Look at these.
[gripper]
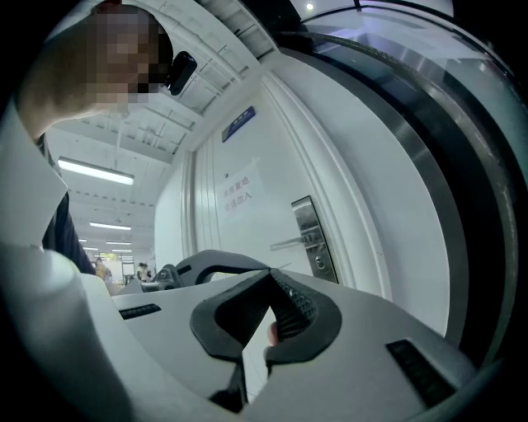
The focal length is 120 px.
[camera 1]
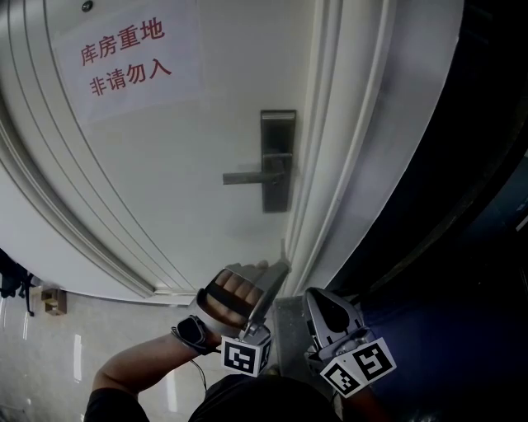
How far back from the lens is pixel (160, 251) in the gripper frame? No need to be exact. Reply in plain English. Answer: About 48 inches.
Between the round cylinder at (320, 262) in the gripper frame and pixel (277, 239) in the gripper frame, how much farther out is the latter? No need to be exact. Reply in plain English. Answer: Approximately 4 inches.
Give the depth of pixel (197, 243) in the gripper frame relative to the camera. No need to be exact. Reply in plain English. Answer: I'd say 29 inches.
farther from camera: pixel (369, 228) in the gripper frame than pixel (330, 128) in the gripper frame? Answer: no
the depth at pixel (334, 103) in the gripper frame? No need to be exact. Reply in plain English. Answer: Close to 14 inches.
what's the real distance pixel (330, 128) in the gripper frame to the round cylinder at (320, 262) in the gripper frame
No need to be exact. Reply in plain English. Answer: Around 17 inches, point to point.
